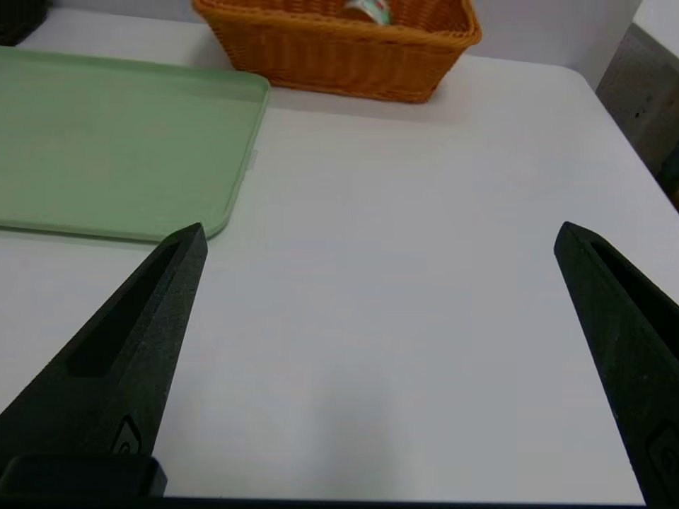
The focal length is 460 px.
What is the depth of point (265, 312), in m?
0.30
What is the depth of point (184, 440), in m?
0.24
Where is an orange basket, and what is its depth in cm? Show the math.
Pixel: (318, 51)
Opposite edges: (225, 51), (463, 51)
Size in pixels = 463 - 225 = 238 px
Actual size ≈ 24.6 cm
Distance from the camera = focal length · actual size / size in pixels = 460 · 24.6 / 238 = 47.5 cm
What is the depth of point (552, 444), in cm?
25.9
